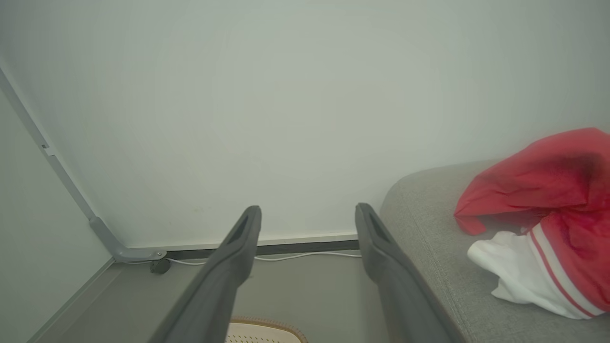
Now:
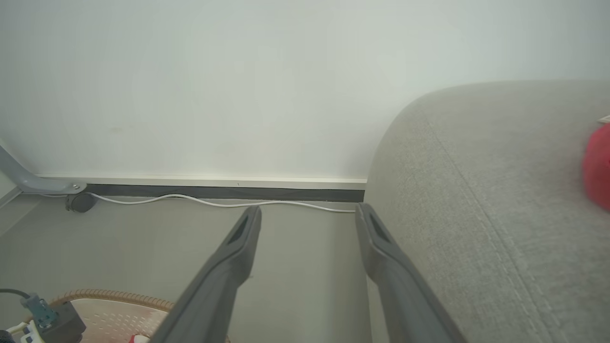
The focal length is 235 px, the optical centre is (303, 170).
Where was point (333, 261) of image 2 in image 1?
[363, 296]
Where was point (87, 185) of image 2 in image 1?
[167, 252]
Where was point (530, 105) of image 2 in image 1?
[450, 185]
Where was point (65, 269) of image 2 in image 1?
[156, 318]
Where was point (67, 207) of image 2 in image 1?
[152, 271]
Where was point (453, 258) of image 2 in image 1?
[414, 261]
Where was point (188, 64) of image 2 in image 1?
[254, 165]
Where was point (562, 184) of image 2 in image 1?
[451, 224]
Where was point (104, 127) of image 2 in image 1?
[189, 207]
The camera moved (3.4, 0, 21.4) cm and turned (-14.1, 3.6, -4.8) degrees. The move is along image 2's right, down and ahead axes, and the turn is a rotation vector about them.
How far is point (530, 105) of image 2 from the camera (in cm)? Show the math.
Match in image 1: (450, 185)
Lens distortion: too large to triangulate
Depth by eye ≈ 18.7 cm
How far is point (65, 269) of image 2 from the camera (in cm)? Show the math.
Match in image 1: (156, 318)
Lens distortion: too large to triangulate
Depth by eye ≈ 48.7 cm
